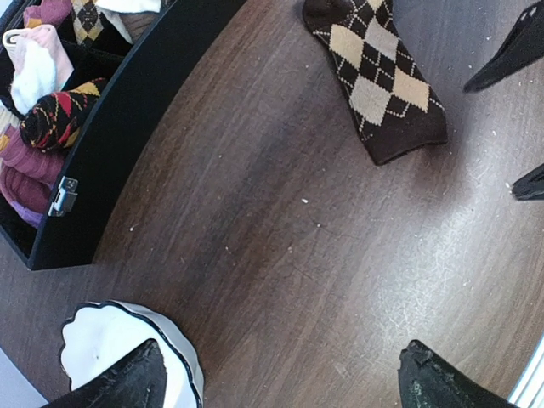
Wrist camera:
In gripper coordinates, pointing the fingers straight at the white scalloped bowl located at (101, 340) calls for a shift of 17 centimetres to the left and 11 centimetres down.
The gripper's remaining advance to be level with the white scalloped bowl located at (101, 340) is 8 centimetres.
